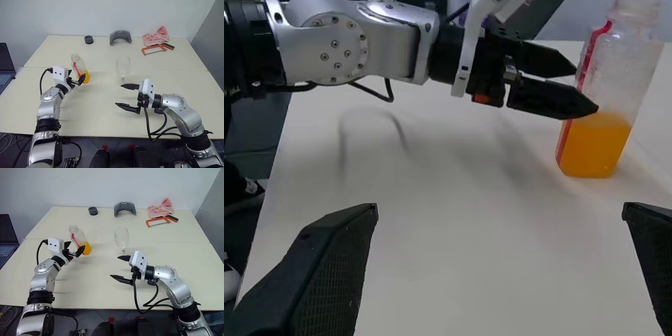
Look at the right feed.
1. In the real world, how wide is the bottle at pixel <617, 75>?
~0.06 m
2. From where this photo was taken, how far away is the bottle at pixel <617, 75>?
~0.29 m
